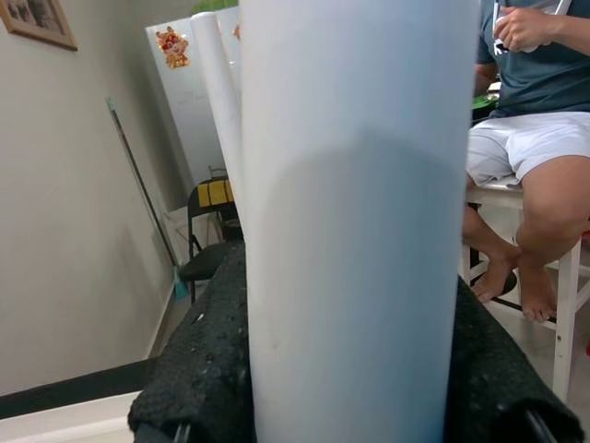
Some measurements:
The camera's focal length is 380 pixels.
Prompt: Order the point at (412, 253) and the seated person by distance to the camera: which is closest?
Response: The point at (412, 253).

Prompt: Is the point at (276, 268) out past 100 mm from the camera? (Y/N)
Response: N.

Prompt: At which pixel can you see a tube, and how far away, in millimeters?
Response: (355, 231), 59 mm

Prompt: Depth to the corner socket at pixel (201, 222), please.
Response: I can't tell, because I don't see any corner socket.

